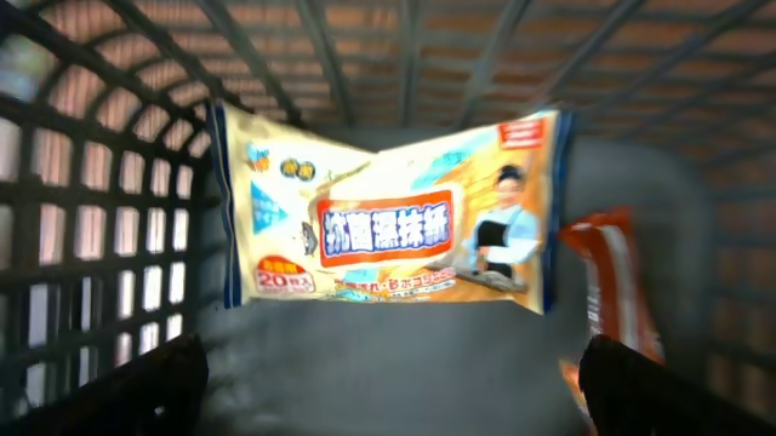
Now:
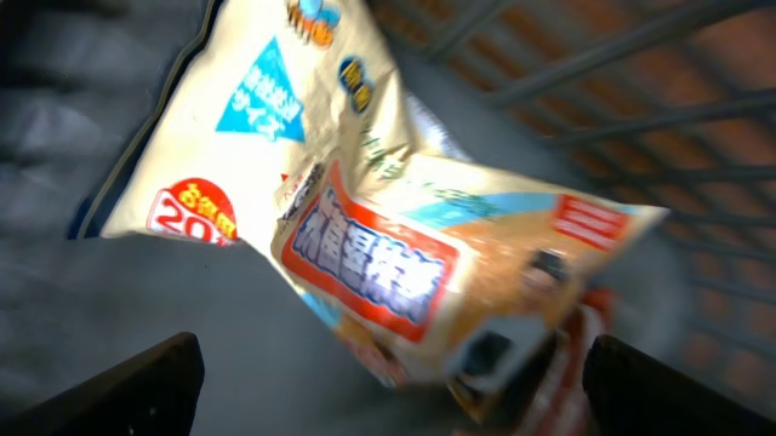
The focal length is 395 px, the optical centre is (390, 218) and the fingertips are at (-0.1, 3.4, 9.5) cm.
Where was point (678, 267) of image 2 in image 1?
[682, 163]
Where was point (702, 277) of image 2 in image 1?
[699, 163]
